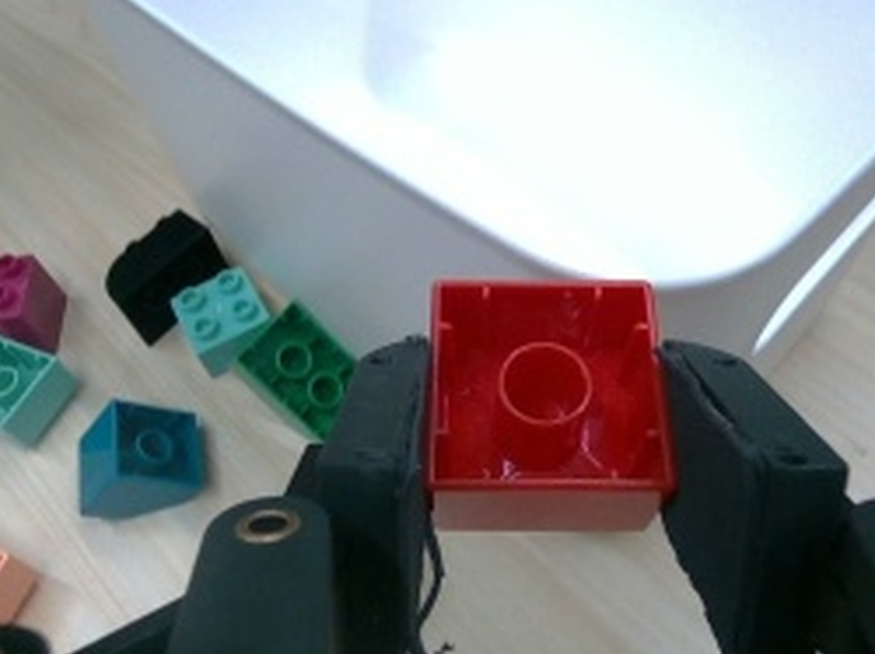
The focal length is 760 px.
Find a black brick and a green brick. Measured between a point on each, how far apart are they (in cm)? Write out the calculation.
Black brick: at (166, 271), depth ~ 30.2 cm
Green brick: at (299, 368), depth ~ 28.3 cm
Gap across the image ~ 6.9 cm
Depth gap = 30.2 - 28.3 = 1.9 cm
Straight-line distance = sqrt(gap across the image**2 + depth gap**2) = sqrt(6.9**2 + 1.9**2) = 7.2 cm
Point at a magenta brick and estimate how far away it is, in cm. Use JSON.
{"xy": [15, 299], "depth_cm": 29.6}
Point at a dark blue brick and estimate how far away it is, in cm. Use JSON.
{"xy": [141, 456], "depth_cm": 26.4}
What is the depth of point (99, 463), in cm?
25.9
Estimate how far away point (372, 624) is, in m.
0.077
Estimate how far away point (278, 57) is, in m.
0.338
